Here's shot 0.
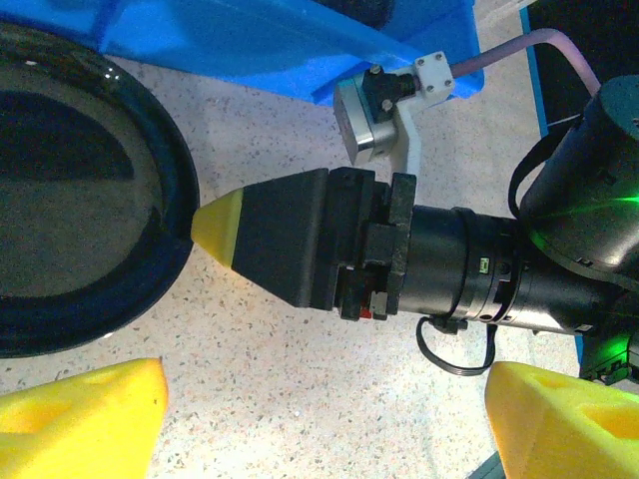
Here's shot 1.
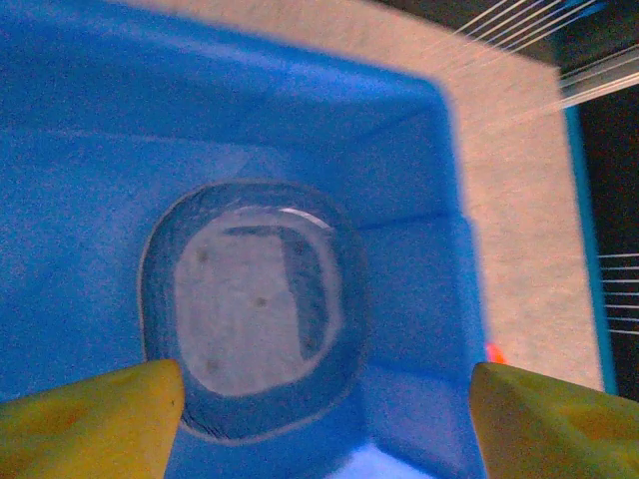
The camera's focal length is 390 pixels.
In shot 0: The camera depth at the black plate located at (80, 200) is 7.7 in.
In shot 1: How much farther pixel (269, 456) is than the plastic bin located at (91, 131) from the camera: 1.7 in.
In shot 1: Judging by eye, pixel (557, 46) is 18.3 in from the camera.
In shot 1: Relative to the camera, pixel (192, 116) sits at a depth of 7.6 in.
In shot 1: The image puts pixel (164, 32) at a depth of 5.0 in.
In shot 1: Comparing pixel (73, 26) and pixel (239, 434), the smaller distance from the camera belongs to pixel (73, 26).
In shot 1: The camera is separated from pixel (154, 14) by 4.9 in.
